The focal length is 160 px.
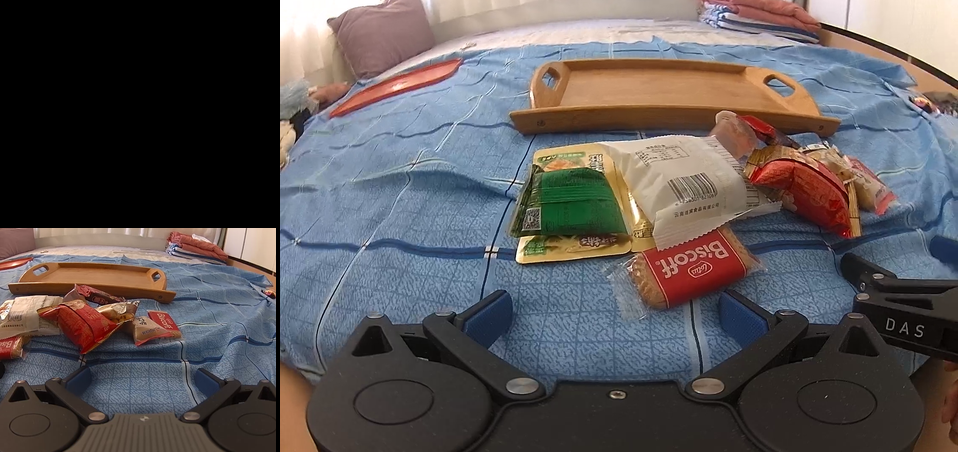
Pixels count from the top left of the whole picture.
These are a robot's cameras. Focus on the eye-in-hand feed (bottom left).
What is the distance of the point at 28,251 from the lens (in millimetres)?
1254

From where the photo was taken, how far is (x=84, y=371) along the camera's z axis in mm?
121

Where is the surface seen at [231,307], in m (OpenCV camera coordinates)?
(0.234, -0.078, 0.352)

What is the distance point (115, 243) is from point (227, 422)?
72.19 inches

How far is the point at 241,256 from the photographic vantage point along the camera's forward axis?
1077 mm

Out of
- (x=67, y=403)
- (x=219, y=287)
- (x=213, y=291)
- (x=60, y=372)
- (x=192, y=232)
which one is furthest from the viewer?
(x=192, y=232)

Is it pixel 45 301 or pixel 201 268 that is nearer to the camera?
pixel 45 301

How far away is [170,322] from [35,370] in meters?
0.182

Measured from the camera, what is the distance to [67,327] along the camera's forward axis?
6.37 inches

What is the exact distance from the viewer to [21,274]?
40.6cm

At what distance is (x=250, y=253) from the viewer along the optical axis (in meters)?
0.959

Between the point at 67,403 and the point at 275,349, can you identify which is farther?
the point at 275,349

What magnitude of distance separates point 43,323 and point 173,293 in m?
0.238

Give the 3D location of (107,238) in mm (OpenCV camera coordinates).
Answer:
(-342, -1081, 1472)

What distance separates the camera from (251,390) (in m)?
0.071

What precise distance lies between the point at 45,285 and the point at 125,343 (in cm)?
23.9

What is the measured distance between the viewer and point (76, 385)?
10.5cm
